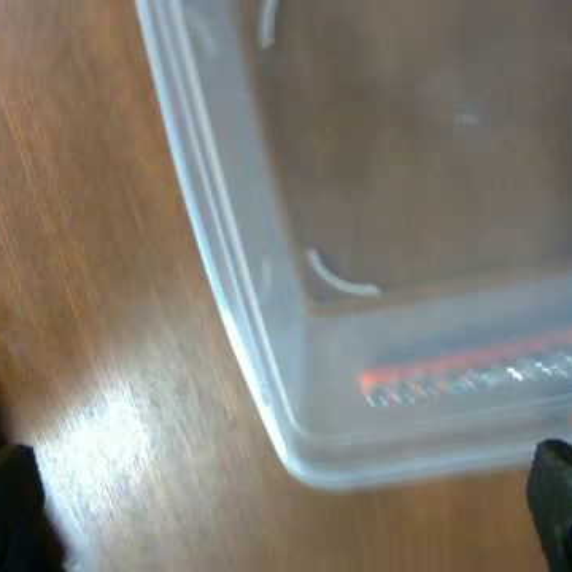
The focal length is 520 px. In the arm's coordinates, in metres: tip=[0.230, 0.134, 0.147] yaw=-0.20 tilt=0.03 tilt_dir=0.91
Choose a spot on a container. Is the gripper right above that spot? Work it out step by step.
Container: pixel (486, 175)
Spot straight below the gripper: (283, 219)
Error right in the picture ≈ 0.091 m
Error up in the picture ≈ 0.021 m
Picture right, in the arm's axes = (cos(yaw), sin(yaw)) = (cos(-0.20), sin(-0.20)) = (0.980, -0.199)
Picture up, in the arm's axes = (-sin(yaw), cos(yaw)) = (0.199, 0.980)
Move = error right × picture right + error up × picture up = 0.091 × (0.980, -0.199) + 0.021 × (0.199, 0.980) = (0.093, 0.002) m
New position = tip + move = (0.230, 0.134) + (0.093, 0.002) = (0.323, 0.136) m
Length of the move = √(0.093² + 0.002²) = 0.093 m
Lined up (within 0.02 m)? 0.093 ≥ 0.02, so no
